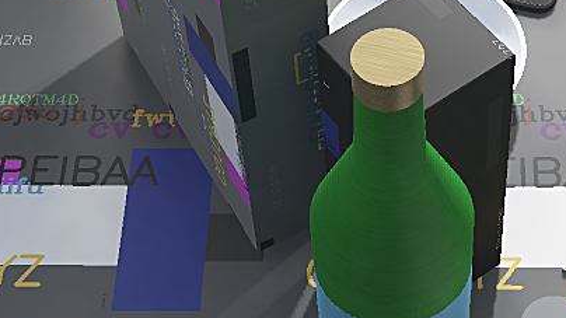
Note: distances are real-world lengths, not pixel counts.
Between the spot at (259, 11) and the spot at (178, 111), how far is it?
0.214m.

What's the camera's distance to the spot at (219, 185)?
0.982m.

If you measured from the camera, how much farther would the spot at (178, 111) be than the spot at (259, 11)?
0.203m.

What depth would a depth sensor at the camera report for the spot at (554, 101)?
1.010m.

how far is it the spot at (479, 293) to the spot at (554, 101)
0.148m.

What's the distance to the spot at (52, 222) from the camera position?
0.983m.

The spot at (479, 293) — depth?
0.933m.

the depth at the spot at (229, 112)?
0.866m.

